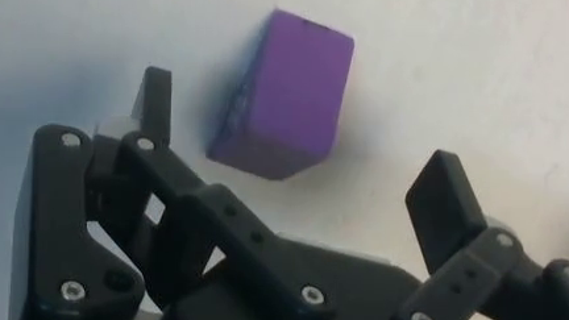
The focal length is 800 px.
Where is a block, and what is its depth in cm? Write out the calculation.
Position in the image: (283, 95)
Opposite edges: (257, 174), (326, 27)
Apparent span = √((326 − 257)² + (174 − 27)²) = 162 px
Real span ≈ 5.6 cm
Distance from the camera = focal length × real span ÷ apparent span = 800 × 5.6 ÷ 162 = 27.7 cm
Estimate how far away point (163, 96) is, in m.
0.205
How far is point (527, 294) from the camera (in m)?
0.175
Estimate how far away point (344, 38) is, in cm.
26.2
